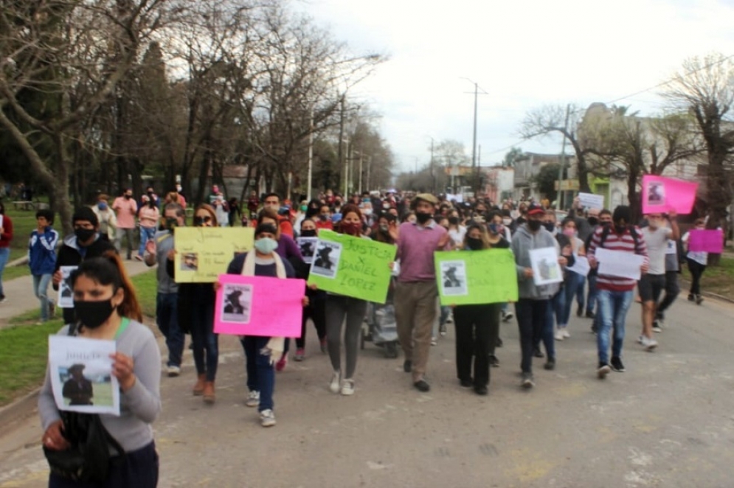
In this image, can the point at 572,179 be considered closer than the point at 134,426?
No

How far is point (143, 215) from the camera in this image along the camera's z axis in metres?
18.1

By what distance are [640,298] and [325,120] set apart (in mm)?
22329

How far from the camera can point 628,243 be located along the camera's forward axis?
8414mm

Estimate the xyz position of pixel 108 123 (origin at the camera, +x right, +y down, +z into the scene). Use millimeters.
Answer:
(-8905, -4160, 25500)

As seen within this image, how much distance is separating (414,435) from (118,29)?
951cm

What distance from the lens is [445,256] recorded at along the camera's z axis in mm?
7465

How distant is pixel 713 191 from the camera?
21.4m

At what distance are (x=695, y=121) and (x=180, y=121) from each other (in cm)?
2198

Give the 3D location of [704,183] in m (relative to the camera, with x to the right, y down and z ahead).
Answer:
(10.68, -1.90, 23.36)

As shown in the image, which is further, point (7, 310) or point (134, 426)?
point (7, 310)

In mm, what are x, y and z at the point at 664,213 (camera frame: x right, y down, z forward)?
(4112, -423, 10227)

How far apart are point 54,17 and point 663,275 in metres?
9.95

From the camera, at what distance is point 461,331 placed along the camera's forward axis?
759 cm

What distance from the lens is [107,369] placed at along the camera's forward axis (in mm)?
2951

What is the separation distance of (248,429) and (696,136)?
30.3 meters

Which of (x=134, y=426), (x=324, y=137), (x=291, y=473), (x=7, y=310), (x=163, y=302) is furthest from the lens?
(x=324, y=137)

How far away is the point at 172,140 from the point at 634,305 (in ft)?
85.2

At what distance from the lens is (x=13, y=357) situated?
322 inches

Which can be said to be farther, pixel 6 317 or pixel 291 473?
pixel 6 317

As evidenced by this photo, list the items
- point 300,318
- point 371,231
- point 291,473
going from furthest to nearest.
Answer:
1. point 371,231
2. point 300,318
3. point 291,473

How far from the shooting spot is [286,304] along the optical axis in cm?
655

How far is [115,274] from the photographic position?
3.17 meters
